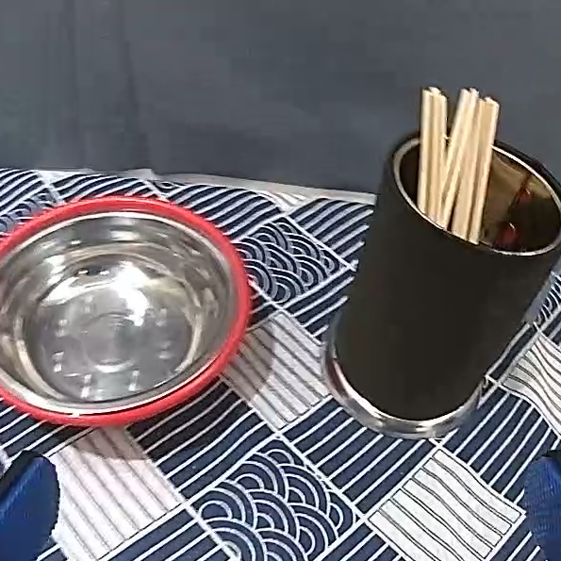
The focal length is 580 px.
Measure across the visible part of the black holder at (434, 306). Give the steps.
Actual span ≈ 9.7 cm
Opposite edges: (359, 260), (525, 315)
Apparent span = √((525 − 359)² + (315 − 260)²) = 175 px
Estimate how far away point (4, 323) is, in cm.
33.7
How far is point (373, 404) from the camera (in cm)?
36.4
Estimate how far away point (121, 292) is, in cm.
38.6
